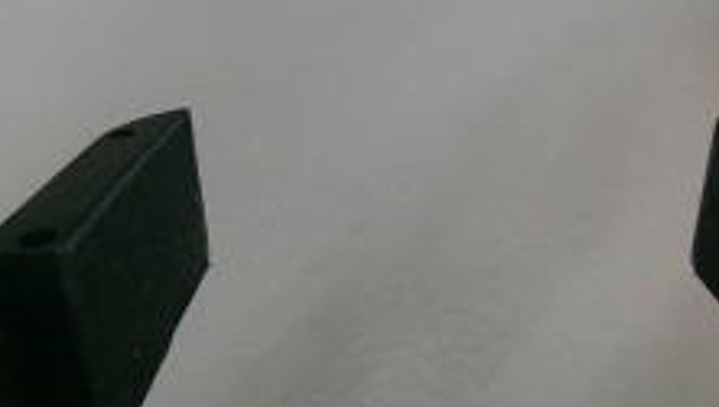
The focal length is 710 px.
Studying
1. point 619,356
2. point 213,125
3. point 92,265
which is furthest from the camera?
point 213,125

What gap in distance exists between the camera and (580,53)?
0.563ft

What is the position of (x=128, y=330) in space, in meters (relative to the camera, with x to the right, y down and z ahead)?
(-0.027, 0.015, 0.084)

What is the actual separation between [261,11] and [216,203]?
0.172 feet

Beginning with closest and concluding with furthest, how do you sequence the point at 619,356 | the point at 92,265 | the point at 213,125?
the point at 92,265 → the point at 619,356 → the point at 213,125

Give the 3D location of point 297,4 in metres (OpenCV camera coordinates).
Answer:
(-0.016, -0.052, 0.184)

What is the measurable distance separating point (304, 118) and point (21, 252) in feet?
0.355

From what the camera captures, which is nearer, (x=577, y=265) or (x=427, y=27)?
(x=577, y=265)

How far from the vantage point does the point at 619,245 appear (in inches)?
6.21

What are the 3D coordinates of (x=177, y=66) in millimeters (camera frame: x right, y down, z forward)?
(-46, -35, 183)

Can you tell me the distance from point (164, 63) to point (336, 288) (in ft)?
0.243

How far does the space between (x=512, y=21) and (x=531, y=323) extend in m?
0.076

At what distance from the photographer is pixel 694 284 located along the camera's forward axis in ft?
0.504

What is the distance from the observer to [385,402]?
0.506 feet

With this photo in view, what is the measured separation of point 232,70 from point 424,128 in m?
0.051

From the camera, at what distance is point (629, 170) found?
0.532 ft

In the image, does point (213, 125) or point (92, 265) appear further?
point (213, 125)

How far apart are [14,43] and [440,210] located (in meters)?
0.121

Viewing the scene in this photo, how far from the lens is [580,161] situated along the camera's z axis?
164mm

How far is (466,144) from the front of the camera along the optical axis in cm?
16.8

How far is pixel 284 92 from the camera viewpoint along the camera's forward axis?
177mm

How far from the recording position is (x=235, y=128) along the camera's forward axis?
0.577 feet

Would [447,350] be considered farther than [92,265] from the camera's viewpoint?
Yes
